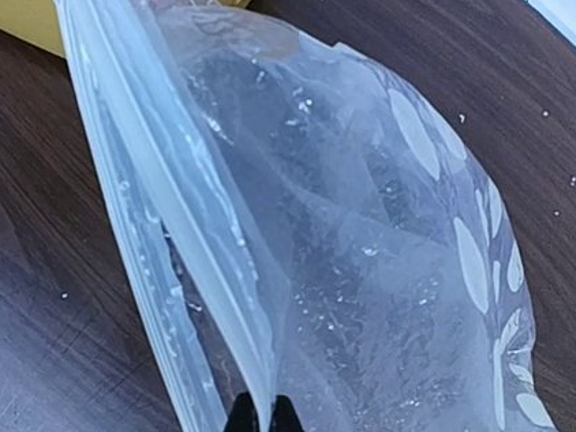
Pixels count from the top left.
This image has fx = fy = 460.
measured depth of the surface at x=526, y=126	32.4 cm
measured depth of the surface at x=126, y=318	25.3 cm
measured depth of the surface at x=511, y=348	28.8 cm
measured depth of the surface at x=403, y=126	29.6 cm
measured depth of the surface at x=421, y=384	26.5 cm
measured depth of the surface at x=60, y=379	24.0 cm
